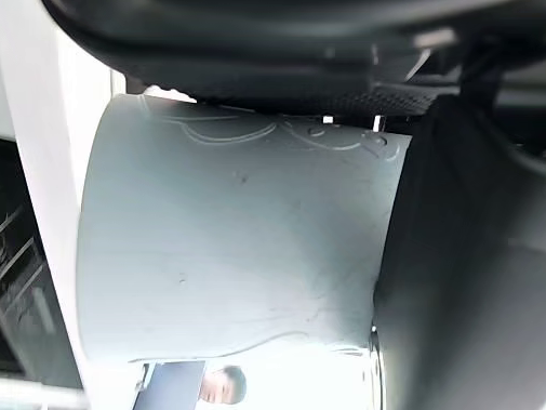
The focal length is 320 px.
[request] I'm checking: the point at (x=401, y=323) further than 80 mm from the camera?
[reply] Nope
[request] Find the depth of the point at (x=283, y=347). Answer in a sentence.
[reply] Relative to the camera, the point at (x=283, y=347) sits at a depth of 76 mm.
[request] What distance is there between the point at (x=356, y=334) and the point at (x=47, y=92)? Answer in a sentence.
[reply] Taking depth into account, the point at (x=356, y=334) and the point at (x=47, y=92) are 275 mm apart.
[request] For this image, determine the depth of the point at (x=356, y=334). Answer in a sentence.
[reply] The camera's distance to the point at (x=356, y=334) comes out to 74 mm.
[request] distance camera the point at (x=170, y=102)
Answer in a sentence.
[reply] The depth at the point at (x=170, y=102) is 83 mm.
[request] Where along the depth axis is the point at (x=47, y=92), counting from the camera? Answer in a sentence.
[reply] Measured from the camera, the point at (x=47, y=92) is 250 mm away.
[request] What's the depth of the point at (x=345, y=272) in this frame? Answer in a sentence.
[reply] The z-distance from the camera to the point at (x=345, y=272) is 72 mm.
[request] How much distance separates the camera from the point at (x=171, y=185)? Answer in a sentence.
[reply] In this image, the depth of the point at (x=171, y=185) is roughly 71 mm.
